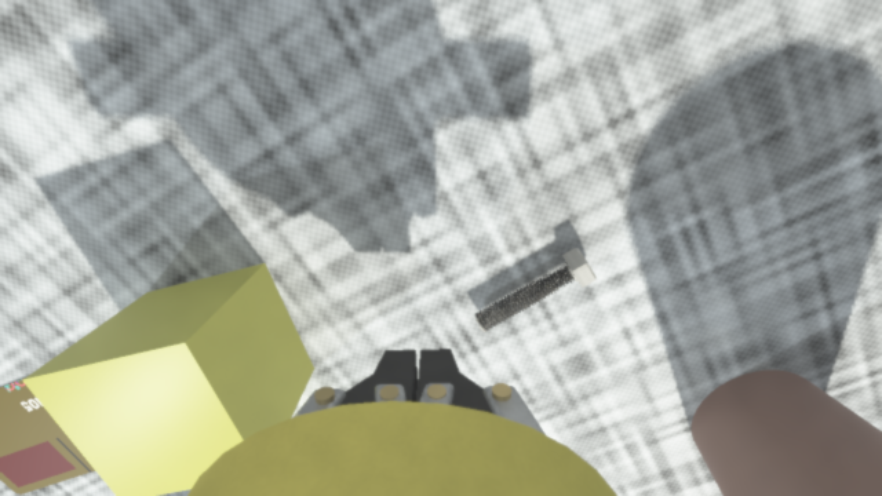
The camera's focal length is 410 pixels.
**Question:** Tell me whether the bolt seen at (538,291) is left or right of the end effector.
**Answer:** Hmm, right.

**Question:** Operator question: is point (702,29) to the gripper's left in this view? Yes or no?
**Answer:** no

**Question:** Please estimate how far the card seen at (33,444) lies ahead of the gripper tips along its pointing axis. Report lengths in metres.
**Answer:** That'd be 0.041 m.

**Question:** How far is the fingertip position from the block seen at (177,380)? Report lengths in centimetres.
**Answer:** 6.4 cm.

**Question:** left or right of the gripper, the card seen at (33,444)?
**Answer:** Left, judging by the image.

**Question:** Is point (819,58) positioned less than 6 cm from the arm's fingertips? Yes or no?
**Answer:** no

